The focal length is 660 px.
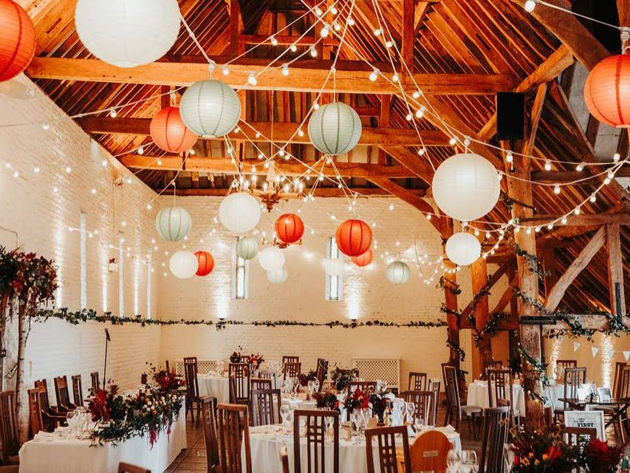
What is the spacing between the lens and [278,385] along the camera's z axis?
1051 centimetres

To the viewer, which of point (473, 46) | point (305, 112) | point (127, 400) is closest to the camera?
point (127, 400)

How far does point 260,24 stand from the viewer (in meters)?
12.2

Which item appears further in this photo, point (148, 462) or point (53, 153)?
point (53, 153)

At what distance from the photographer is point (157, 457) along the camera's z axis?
6.61m

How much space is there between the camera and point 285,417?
5.78 metres

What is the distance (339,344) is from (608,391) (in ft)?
20.0

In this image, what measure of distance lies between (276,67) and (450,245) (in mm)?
2885

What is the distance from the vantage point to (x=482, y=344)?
12.1 m

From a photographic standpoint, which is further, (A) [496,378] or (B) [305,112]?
(B) [305,112]

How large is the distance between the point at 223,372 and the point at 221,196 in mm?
5017

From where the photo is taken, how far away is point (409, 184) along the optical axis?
14987mm

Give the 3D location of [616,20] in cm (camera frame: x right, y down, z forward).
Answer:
(361, -259, 805)

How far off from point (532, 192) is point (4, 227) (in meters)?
7.59

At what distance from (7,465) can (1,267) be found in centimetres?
208

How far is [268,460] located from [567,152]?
619cm

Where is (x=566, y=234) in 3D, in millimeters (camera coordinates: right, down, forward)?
(4143, -31, 11022)

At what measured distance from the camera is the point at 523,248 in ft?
27.7

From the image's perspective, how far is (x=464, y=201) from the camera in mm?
4609

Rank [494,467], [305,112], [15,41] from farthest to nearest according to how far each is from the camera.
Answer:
[305,112]
[494,467]
[15,41]

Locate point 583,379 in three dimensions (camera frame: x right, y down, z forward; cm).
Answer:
(425, 227, 1063)

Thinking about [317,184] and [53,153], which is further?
[317,184]

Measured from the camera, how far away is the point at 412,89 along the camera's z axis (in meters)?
8.01
